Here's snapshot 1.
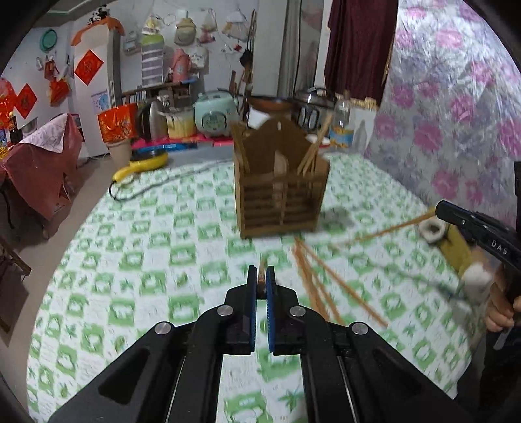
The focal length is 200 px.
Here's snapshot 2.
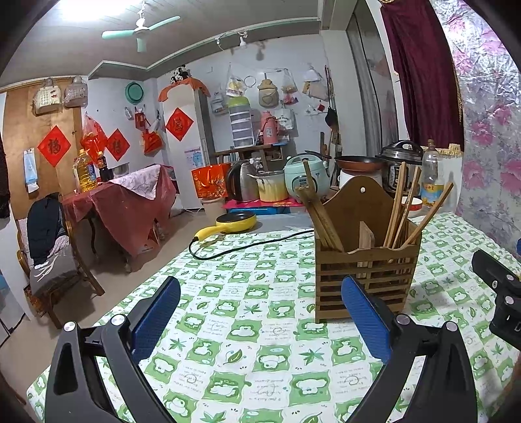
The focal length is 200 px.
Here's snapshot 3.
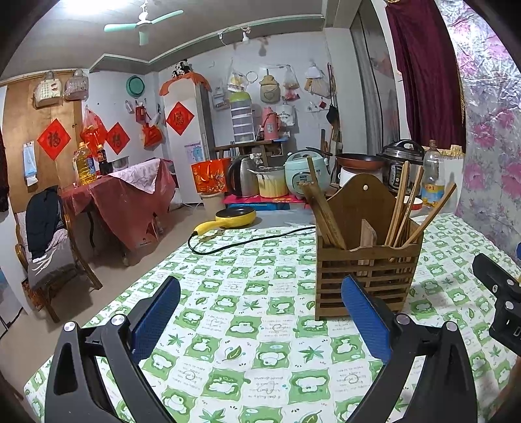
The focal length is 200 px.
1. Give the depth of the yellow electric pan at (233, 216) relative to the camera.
68.9 centimetres
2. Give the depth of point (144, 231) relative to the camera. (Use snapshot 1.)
33.8 centimetres
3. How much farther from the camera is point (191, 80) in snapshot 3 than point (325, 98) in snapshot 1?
100.2 centimetres
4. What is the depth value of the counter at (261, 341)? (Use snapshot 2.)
23.8 centimetres
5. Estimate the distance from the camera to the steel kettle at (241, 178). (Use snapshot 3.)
106.2 centimetres
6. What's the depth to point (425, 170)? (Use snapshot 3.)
59.6 centimetres
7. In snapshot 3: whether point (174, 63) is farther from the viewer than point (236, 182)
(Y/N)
Y
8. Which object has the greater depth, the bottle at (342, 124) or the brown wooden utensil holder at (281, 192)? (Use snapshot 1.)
the bottle
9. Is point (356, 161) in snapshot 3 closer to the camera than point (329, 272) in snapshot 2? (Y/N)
N
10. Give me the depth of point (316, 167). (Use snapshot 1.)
32.9 centimetres
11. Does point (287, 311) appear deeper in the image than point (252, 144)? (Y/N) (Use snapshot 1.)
N
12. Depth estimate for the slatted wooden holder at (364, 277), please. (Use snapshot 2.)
22.8 centimetres
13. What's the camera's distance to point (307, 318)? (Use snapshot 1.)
6.9 centimetres
